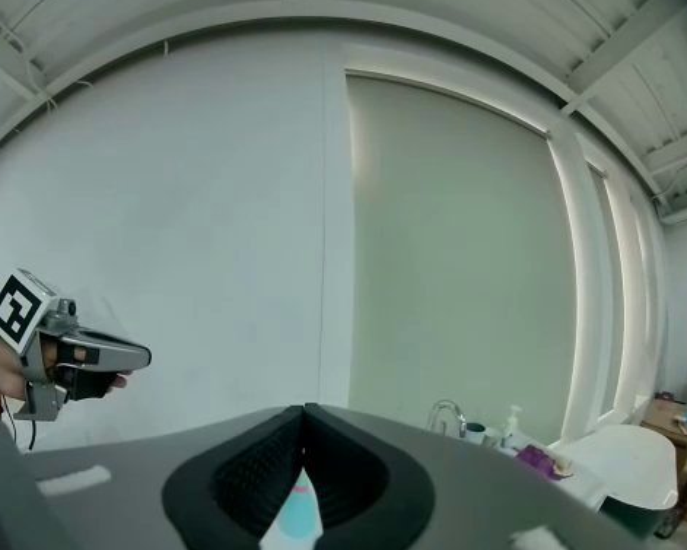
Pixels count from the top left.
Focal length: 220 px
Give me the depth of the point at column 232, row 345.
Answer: 22.6 in
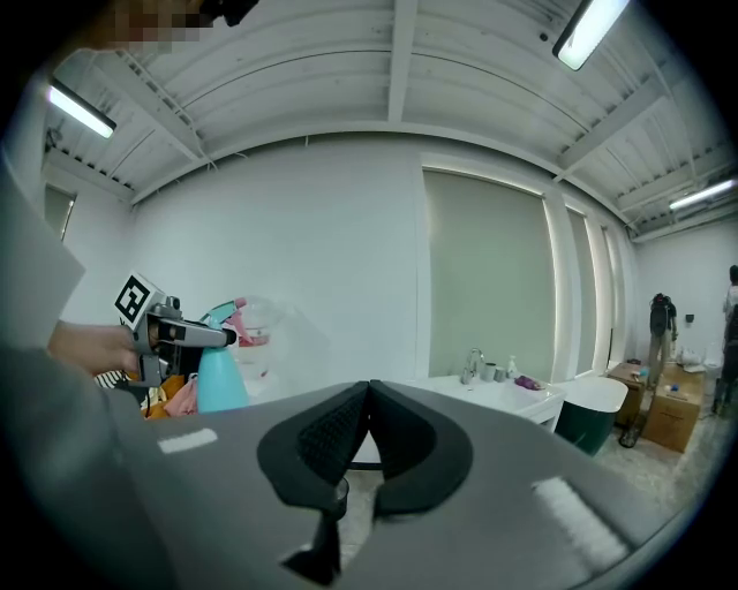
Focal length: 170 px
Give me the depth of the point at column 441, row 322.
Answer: 48.4 in
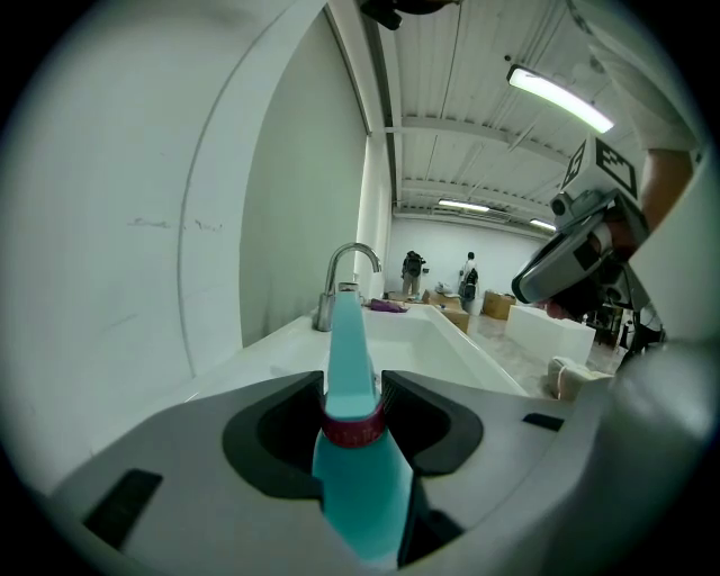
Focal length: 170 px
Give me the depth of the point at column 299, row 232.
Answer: 25.3 in
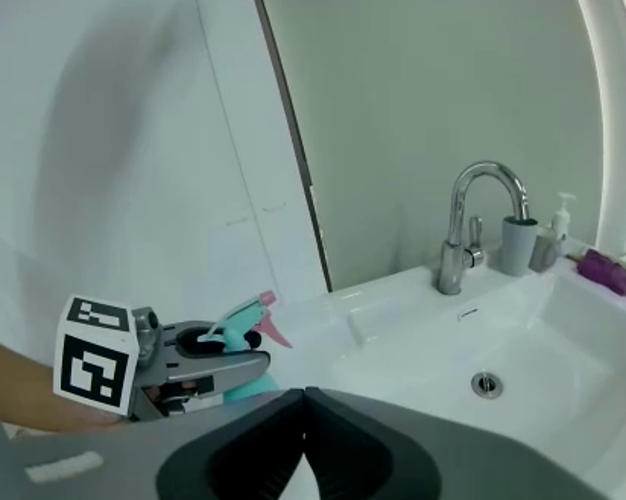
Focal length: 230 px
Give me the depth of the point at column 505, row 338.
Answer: 15.5 in
